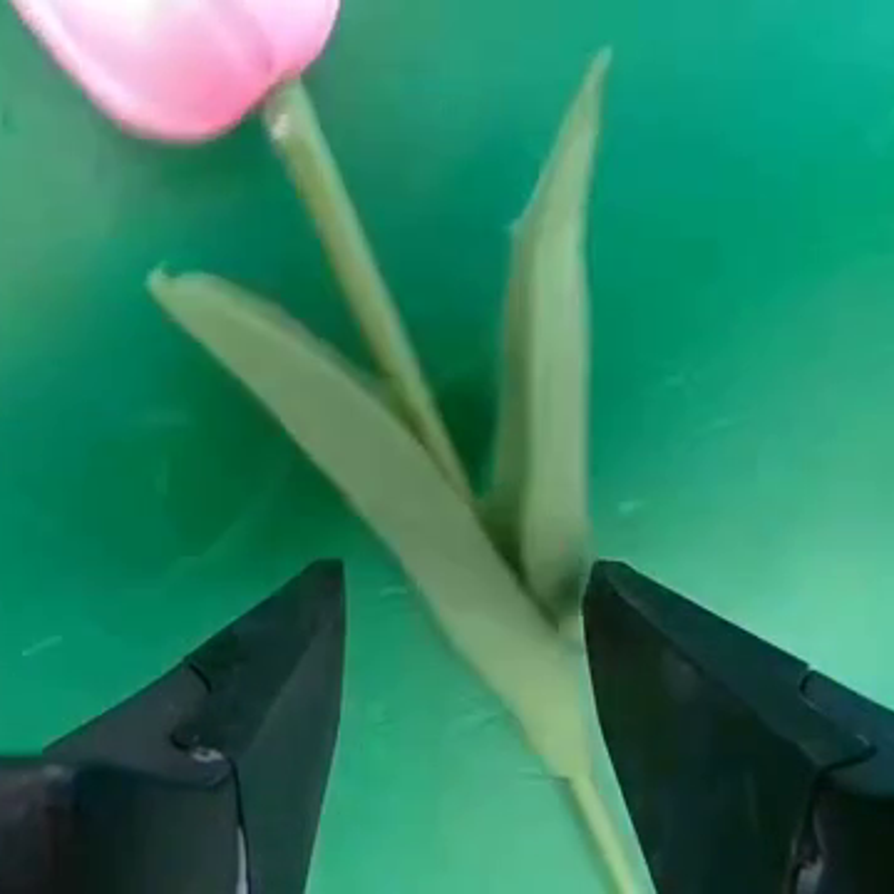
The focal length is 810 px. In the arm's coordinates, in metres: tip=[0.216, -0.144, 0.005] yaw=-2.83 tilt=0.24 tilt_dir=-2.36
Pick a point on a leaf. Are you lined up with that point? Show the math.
Leaf: at (535, 510)
Going straight down, the gripper lands at: (428, 577)
Gap right in the image ≈ 0.015 m
Gap up in the image ≈ 0.009 m
Image right, in the arm's axes = (cos(yaw), sin(yaw)) = (cos(-2.83), sin(-2.83)) = (-0.952, -0.307)
Image up, in the arm's axes = (-sin(yaw), cos(yaw)) = (0.307, -0.952)
Move = gap right * image right + gap up * image up = 0.015 * (-0.952, -0.307) + 0.009 * (0.307, -0.952) = (-0.012, -0.013) m
Goal = tip + move = (0.216, -0.144) + (-0.012, -0.013) = (0.204, -0.157) m
Distance to move = sqrt((-0.012)^2 + (-0.013)^2) = 0.018 m
Lined up (within 0.02 m)? 0.018 < 0.02, so yes
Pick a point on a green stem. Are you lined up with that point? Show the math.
Green stem: at (291, 112)
Going straight down, the gripper lands at: (428, 577)
Gap right in the image ≈ -0.017 m
Gap up in the image ≈ 0.063 m
Image right, in the arm's axes = (cos(yaw), sin(yaw)) = (cos(-2.83), sin(-2.83)) = (-0.952, -0.307)
Image up, in the arm's axes = (-sin(yaw), cos(yaw)) = (0.307, -0.952)
Move = gap right * image right + gap up * image up = -0.017 * (-0.952, -0.307) + 0.063 * (0.307, -0.952) = (0.036, -0.055) m
Goal = tip + move = (0.216, -0.144) + (0.036, -0.055) = (0.252, -0.199) m
Distance to move = sqrt(0.036^2 + (-0.055)^2) = 0.066 m
Lined up (within 0.02 m)? 0.066 >= 0.02, so no
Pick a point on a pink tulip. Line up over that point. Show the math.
Pink tulip: at (175, 63)
Going straight down, the gripper lands at: (428, 577)
Gap right in the image ≈ -0.032 m
Gap up in the image ≈ 0.066 m
Image right, in the arm's axes = (cos(yaw), sin(yaw)) = (cos(-2.83), sin(-2.83)) = (-0.952, -0.307)
Image up, in the arm's axes = (-sin(yaw), cos(yaw)) = (0.307, -0.952)
Move = gap right * image right + gap up * image up = -0.032 * (-0.952, -0.307) + 0.066 * (0.307, -0.952) = (0.051, -0.053) m
Goal = tip + move = (0.216, -0.144) + (0.051, -0.053) = (0.267, -0.197) m
Distance to move = sqrt(0.051^2 + (-0.053)^2) = 0.074 m
Already lined up (within 0.02 m)? 0.074 >= 0.02, so no
